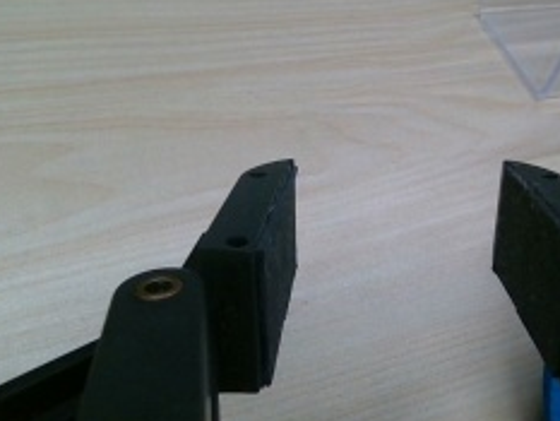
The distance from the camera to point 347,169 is 19.4 cm.
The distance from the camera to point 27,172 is 18.8 cm.
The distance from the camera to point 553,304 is 8.0 cm.
